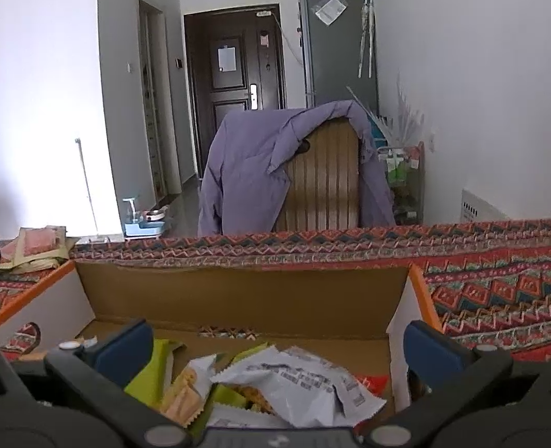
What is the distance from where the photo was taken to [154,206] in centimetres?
338.7

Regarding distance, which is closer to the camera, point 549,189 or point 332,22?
point 549,189

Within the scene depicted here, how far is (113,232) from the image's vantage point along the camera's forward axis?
2706mm

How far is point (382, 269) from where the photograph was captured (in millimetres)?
295

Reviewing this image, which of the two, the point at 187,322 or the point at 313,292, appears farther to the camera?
the point at 187,322

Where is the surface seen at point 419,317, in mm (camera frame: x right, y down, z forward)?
(97, 62, 240)

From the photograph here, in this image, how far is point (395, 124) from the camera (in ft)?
7.74

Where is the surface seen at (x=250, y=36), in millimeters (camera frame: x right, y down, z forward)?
(-304, -2239, 4226)

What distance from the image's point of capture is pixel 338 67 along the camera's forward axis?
2746 mm

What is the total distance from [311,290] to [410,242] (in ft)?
0.86

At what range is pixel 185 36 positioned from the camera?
423.2cm

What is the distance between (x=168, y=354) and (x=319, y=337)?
12.9 cm

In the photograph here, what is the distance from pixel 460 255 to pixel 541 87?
2.219 feet

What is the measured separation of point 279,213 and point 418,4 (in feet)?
4.39

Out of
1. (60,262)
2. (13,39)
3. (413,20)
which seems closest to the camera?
(60,262)

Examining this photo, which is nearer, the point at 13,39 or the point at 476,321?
the point at 476,321

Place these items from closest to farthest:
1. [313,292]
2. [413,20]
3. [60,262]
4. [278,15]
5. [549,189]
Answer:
[313,292], [60,262], [549,189], [413,20], [278,15]

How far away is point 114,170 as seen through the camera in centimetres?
264.2

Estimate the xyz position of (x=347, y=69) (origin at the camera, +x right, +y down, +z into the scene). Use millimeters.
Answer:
(547, -1186, 2744)

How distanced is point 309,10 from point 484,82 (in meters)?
1.93

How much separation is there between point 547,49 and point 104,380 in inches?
41.99

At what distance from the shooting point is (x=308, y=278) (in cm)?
30.7

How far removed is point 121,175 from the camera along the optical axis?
2.75 m
